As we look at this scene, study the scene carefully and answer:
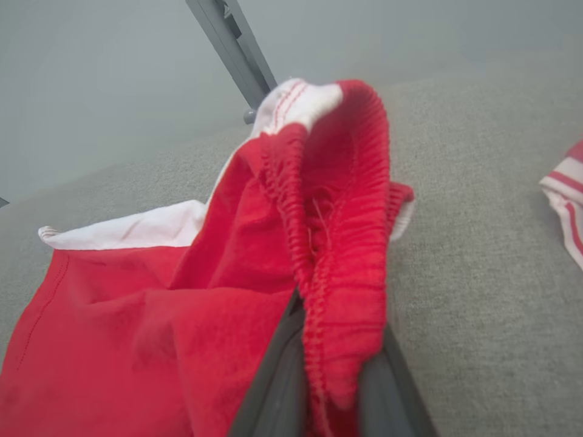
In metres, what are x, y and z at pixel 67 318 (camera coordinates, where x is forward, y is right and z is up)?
(0.222, -0.157, -0.070)

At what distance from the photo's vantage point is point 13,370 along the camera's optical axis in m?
0.22

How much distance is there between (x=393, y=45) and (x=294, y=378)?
55.7 cm

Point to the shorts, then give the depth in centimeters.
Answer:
(124, 316), 18.4 centimeters

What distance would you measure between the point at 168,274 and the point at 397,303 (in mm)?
131

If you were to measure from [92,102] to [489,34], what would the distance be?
752 millimetres

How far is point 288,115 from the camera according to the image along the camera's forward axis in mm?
98

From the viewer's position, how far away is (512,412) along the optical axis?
96 millimetres

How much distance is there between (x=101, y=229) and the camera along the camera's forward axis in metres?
0.24

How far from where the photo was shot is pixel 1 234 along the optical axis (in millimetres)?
418

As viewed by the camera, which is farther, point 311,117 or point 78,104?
point 78,104

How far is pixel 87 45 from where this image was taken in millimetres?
583

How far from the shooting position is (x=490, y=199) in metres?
0.15

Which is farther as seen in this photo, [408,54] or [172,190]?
[408,54]

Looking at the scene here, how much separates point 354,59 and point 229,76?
0.23m

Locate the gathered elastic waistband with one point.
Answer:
(342, 213)

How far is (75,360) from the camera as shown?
194 millimetres

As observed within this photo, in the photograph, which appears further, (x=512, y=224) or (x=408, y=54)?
(x=408, y=54)

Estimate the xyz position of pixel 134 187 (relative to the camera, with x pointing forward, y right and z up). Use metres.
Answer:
(0.346, -0.166, 0.033)
